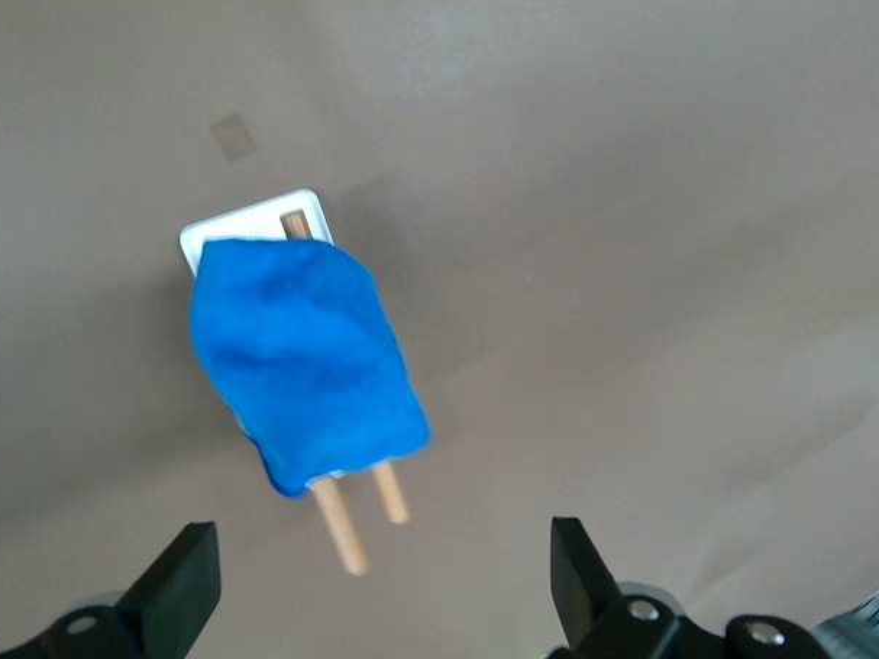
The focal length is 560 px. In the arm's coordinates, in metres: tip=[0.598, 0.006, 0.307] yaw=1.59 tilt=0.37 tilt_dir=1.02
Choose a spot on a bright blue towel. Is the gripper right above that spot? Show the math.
Bright blue towel: at (294, 341)
Going straight down, the gripper lands at: (313, 354)
Gap right in the picture: about -0.009 m
Gap up in the picture: about 0.008 m
Picture right, in the arm's axes = (cos(yaw), sin(yaw)) = (cos(1.59), sin(1.59)) = (-0.019, 1.000)
Picture up, in the arm's axes = (-sin(yaw), cos(yaw)) = (-1.000, -0.019)
Move = gap right * picture right + gap up * picture up = -0.009 * (-0.019, 1.000) + 0.008 * (-1.000, -0.019) = (-0.008, -0.009) m
Target = tip + move = (0.598, 0.006) + (-0.008, -0.009) = (0.590, -0.003) m
Distance to move = sqrt((-0.008)^2 + (-0.009)^2) = 0.012 m
Lined up (within 0.02 m)? 0.012 < 0.02, so yes
